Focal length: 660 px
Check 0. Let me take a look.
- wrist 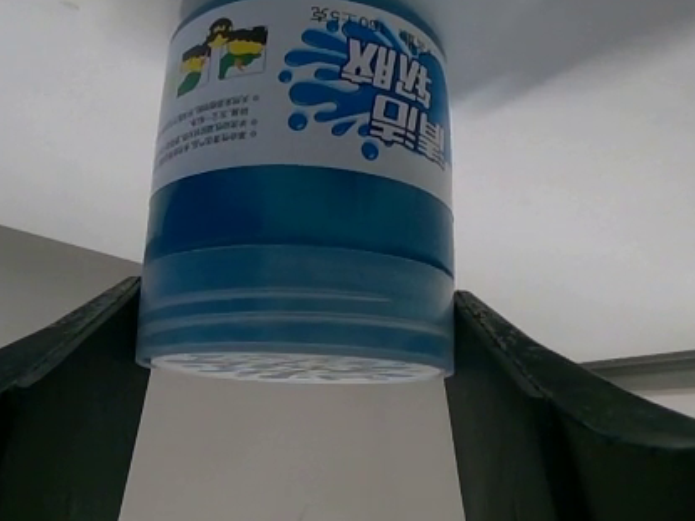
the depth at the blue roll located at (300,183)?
0.112 metres.
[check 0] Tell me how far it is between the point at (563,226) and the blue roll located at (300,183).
0.157 metres.
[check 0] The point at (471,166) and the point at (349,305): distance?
0.111 metres.
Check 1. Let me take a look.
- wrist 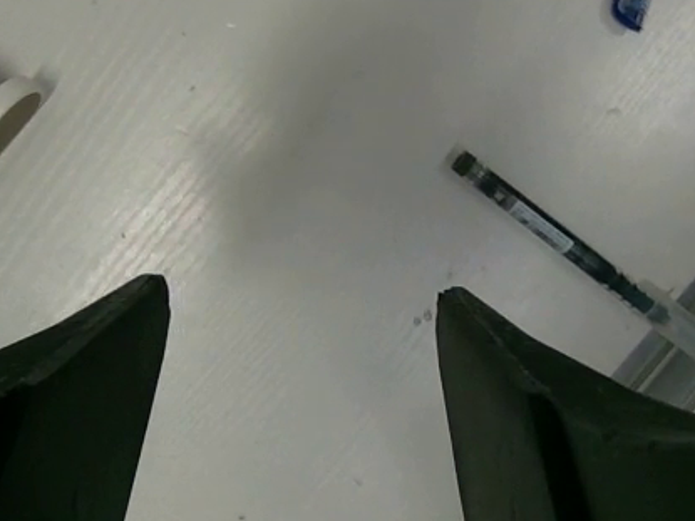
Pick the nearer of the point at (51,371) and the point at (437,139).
The point at (51,371).
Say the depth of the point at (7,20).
0.237 metres.
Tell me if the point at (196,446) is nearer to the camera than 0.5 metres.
Yes.
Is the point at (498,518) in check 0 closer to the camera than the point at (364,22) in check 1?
Yes.
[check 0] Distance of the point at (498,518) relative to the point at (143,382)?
0.075 metres.
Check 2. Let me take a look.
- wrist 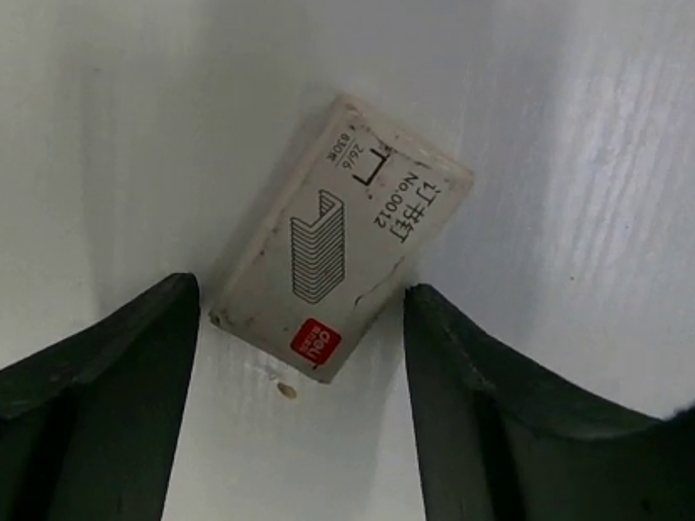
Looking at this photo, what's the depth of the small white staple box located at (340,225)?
0.133 metres.
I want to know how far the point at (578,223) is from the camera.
0.149 metres.
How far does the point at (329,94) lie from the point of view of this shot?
0.136 metres.
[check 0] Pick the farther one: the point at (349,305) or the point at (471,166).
The point at (471,166).
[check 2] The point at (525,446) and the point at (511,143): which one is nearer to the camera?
The point at (525,446).
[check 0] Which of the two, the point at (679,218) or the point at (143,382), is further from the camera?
The point at (679,218).
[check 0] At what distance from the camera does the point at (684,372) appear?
0.438 metres.
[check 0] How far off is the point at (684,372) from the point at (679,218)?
0.255 metres.
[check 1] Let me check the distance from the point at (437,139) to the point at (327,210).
0.052 metres.
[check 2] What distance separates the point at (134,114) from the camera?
0.136 metres.
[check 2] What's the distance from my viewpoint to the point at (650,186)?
0.147 metres.
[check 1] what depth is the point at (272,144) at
0.256 metres.
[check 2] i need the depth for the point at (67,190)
0.141 metres.
